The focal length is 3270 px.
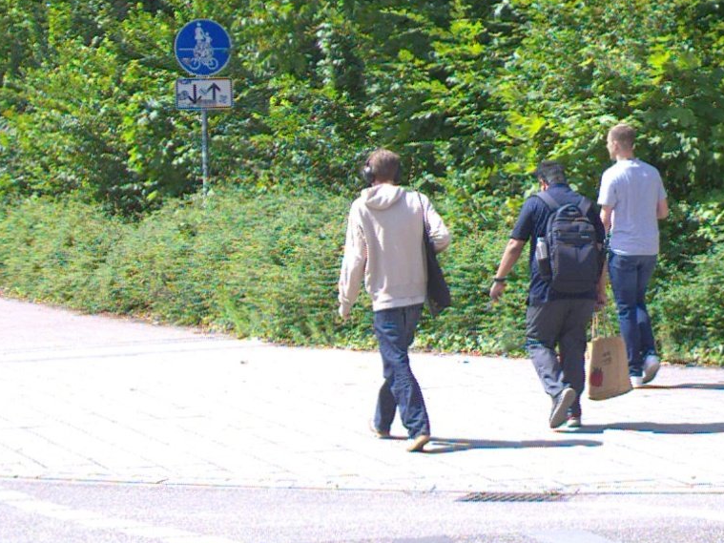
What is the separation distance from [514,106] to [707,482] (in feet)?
39.0

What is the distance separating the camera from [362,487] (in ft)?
57.5

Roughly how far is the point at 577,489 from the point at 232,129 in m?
19.4

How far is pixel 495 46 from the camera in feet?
92.4

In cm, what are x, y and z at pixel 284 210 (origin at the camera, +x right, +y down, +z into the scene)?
(-74, -58, 3136)

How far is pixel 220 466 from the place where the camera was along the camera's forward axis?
61.4 feet

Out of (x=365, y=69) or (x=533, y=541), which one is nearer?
(x=533, y=541)

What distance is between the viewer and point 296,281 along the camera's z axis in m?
28.1

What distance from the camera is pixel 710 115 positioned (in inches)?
982

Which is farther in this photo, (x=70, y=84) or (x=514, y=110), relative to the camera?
(x=70, y=84)

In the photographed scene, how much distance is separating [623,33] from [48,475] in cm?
940

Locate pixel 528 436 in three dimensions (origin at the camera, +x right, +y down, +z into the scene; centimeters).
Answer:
(101, 99, 1978)

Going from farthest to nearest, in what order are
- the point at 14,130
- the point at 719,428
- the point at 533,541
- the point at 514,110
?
the point at 14,130 → the point at 514,110 → the point at 719,428 → the point at 533,541

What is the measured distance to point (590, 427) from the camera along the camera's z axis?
64.6 feet

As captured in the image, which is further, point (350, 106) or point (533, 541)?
point (350, 106)

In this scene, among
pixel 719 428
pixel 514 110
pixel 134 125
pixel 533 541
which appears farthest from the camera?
pixel 134 125

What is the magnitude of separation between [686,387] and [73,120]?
2273 cm

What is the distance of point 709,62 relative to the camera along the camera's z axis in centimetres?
2503

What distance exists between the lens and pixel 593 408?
19.9 meters

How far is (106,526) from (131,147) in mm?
24554

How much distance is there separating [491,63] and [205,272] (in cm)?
526

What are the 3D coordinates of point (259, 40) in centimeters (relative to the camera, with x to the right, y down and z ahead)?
(-106, -238, 3392)

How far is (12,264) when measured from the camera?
43731 millimetres
